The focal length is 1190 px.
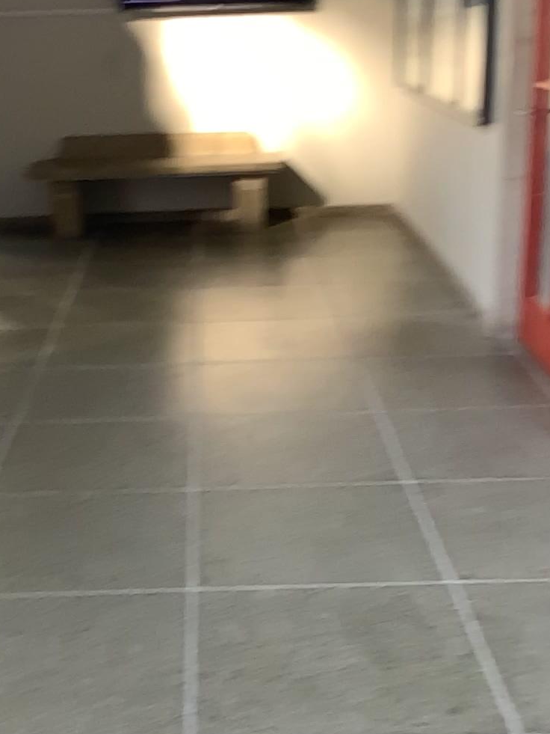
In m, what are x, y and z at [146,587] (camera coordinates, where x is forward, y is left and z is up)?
(3.16, 0.35, -0.59)

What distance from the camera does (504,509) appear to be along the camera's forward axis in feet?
11.9

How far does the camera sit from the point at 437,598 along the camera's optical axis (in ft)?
10.1

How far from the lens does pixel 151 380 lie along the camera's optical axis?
476 centimetres

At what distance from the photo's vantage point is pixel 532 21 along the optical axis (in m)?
4.87

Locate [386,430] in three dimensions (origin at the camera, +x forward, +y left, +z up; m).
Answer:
(4.24, -0.39, -0.23)

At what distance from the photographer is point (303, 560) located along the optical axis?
10.8 feet

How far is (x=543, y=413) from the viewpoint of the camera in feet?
14.6

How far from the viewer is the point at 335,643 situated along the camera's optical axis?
288cm

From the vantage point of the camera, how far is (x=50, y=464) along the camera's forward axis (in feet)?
13.0

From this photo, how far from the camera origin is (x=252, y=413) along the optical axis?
4.40m
